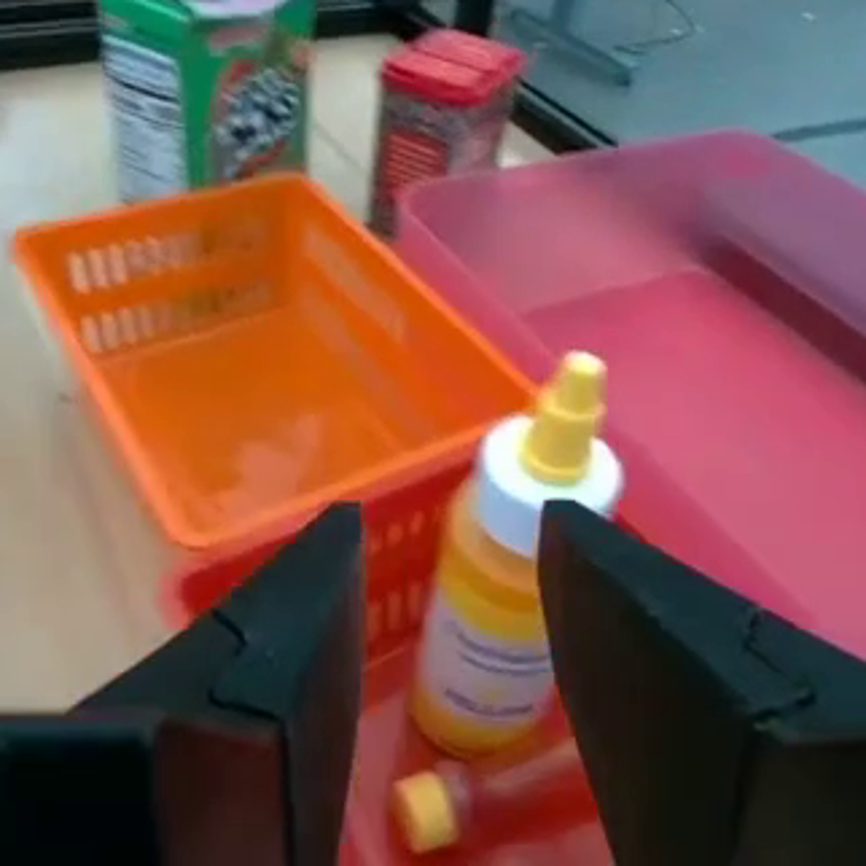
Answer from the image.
Question: What up/down adjustment of the end effector, in its own frame, centers it on the yellow squeeze bottle near (517,568) (meters)?
Answer: In gripper coordinates, the vertical delta from the gripper's pointing axis to the yellow squeeze bottle near (517,568) is 0.037 metres down.

Question: How much farther forward along the gripper's axis is the yellow squeeze bottle near (517,568) than the fingertips (meters)?
Answer: Looking down the gripper's axis, the fingertips are behind the yellow squeeze bottle near (517,568) by 0.050 metres.

Question: State the lateral offset of the yellow squeeze bottle near (517,568) with respect to the gripper tips. I need it in meters.
Answer: The lateral offset of the yellow squeeze bottle near (517,568) from the gripper fingertips is 0.019 metres right.

